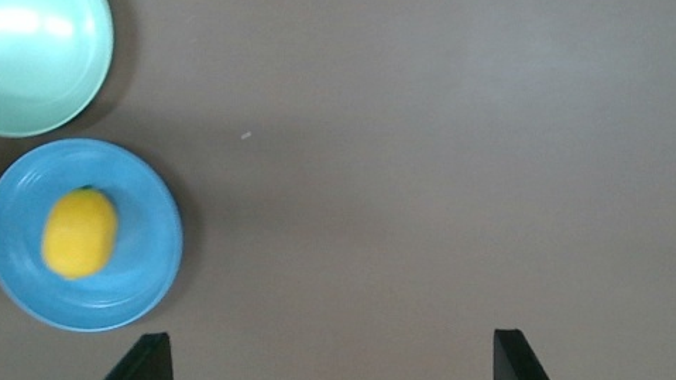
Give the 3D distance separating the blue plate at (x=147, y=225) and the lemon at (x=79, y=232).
Approximately 6.6 centimetres.
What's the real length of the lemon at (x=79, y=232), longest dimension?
Approximately 8.9 centimetres.
